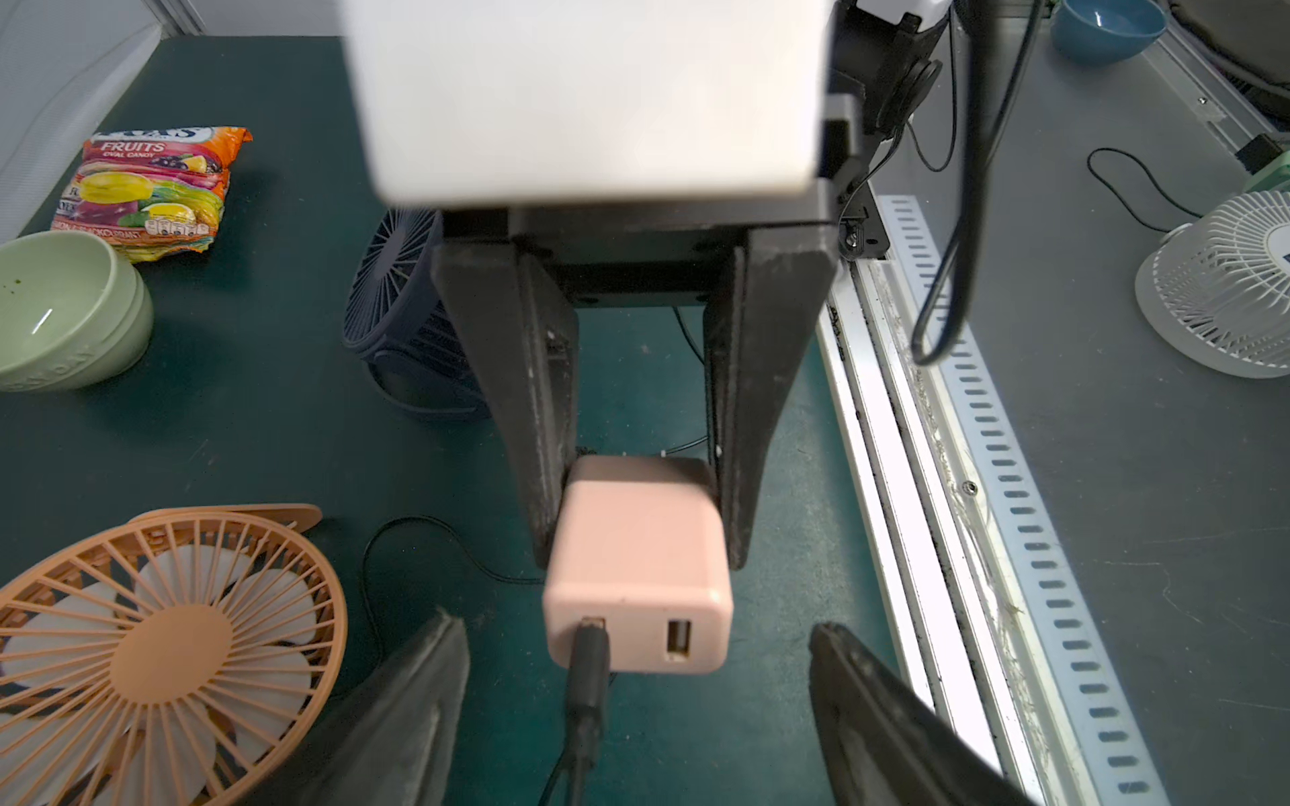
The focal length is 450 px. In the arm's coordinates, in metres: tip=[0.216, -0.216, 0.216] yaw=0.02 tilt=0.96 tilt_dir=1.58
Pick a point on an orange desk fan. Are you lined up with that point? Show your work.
Orange desk fan: pixel (172, 633)
Spot straight below the gripper: (639, 646)
Error right in the image ≈ -0.202 m
Error up in the image ≈ 0.005 m
Image right, in the arm's axes = (cos(yaw), sin(yaw)) = (cos(0.02), sin(0.02)) = (1.000, 0.020)
Image up, in the arm's axes = (-sin(yaw), cos(yaw)) = (-0.020, 1.000)
Move = error right × image right + error up × image up = -0.202 × (1.000, 0.020) + 0.005 × (-0.020, 1.000) = (-0.202, 0.001) m
New position = tip + move = (0.216, -0.216) + (-0.202, 0.001) = (0.014, -0.215) m
Distance to move = √((-0.202)² + 0.001²) = 0.202 m
Lined up (within 0.02 m)? 0.202 ≥ 0.02, so no
